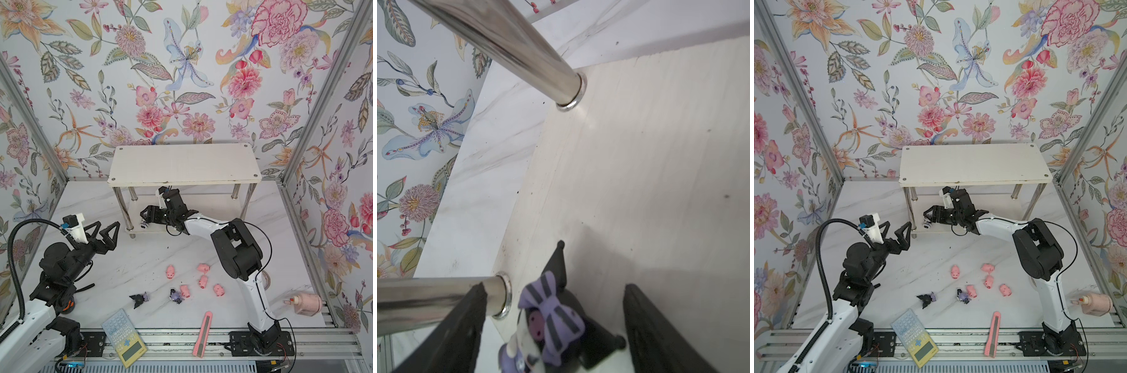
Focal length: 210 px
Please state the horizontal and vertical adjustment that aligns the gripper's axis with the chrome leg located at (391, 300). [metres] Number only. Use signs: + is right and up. (-0.082, -0.014)
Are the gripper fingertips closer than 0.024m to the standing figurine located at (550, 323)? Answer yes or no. Yes
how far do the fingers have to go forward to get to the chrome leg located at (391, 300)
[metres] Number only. 0.008
